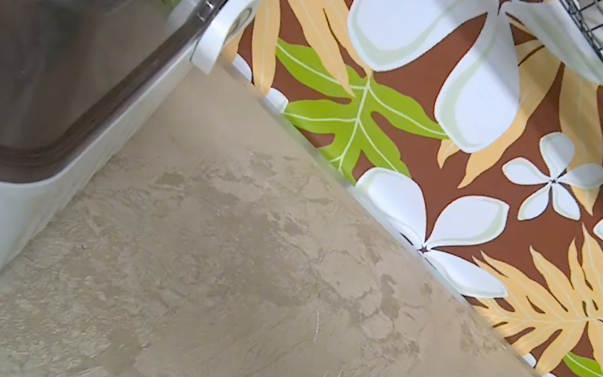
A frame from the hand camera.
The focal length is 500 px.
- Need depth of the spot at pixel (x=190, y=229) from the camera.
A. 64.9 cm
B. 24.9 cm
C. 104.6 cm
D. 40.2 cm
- D
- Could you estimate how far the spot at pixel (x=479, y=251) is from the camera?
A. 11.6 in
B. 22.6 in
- B
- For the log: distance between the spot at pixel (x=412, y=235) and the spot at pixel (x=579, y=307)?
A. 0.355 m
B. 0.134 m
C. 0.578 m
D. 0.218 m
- D
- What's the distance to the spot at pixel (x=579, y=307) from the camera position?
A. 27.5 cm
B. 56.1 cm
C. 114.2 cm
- B
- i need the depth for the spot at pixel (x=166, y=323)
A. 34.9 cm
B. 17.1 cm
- A
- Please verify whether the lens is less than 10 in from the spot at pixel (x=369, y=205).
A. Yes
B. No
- B
